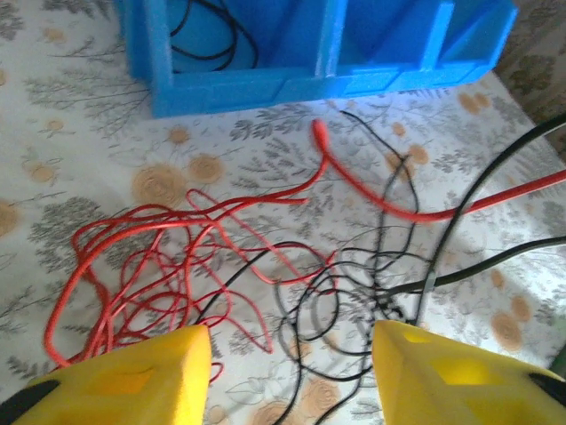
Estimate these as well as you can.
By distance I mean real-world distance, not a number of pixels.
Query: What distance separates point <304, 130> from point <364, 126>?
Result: Roughly 83 millimeters
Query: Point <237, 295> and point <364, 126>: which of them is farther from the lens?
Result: Point <364, 126>
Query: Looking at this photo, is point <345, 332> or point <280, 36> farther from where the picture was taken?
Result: Point <280, 36>
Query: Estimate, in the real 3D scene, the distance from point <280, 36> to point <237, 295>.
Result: Roughly 248 millimeters
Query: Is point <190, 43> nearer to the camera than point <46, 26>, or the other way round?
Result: Point <46, 26>
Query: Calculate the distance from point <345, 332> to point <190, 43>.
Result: Roughly 308 millimeters
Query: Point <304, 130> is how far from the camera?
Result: Roughly 356 millimeters
